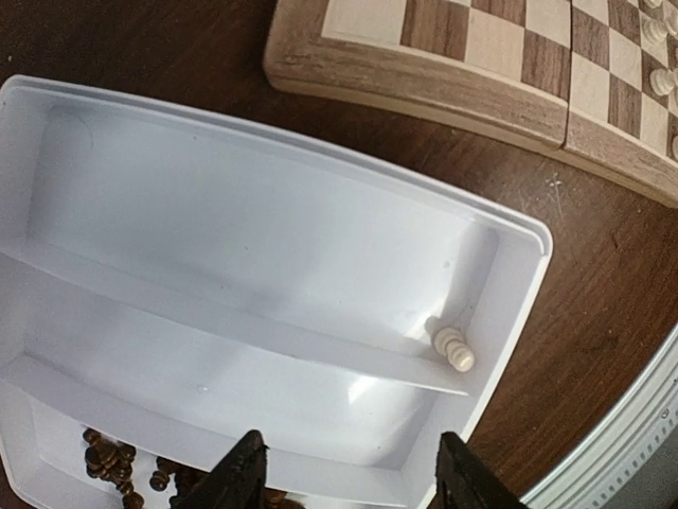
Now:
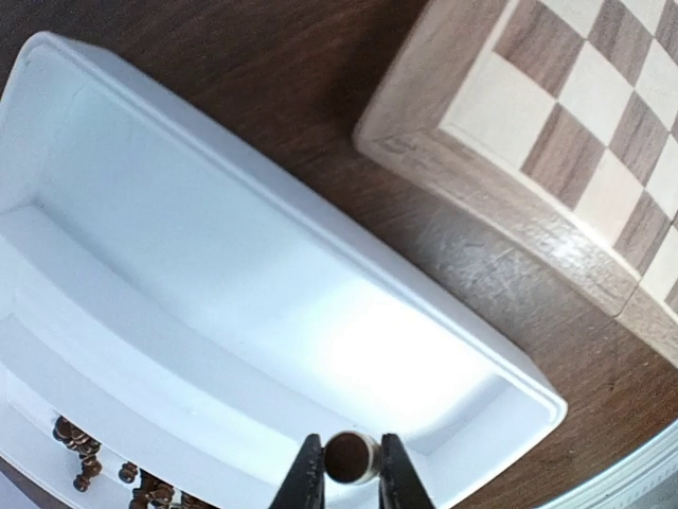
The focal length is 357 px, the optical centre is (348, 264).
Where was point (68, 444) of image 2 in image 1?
[101, 475]
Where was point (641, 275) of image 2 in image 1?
[566, 100]
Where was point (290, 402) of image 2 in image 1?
[290, 334]
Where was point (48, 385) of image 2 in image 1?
[66, 400]
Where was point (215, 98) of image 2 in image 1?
[159, 92]
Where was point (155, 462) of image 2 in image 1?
[181, 452]
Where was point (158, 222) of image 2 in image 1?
[135, 202]
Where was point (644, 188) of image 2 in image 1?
[524, 27]
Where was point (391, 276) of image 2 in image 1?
[316, 140]
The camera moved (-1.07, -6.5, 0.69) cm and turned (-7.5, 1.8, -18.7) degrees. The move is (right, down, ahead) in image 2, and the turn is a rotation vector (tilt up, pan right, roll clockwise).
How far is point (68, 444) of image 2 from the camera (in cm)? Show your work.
Match in image 1: (101, 475)
Lens distortion: too large to triangulate
Depth by eye: about 16.7 cm
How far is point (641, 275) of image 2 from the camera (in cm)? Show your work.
Match in image 1: (566, 100)
Lens distortion: too large to triangulate
Depth by eye: about 12.8 cm
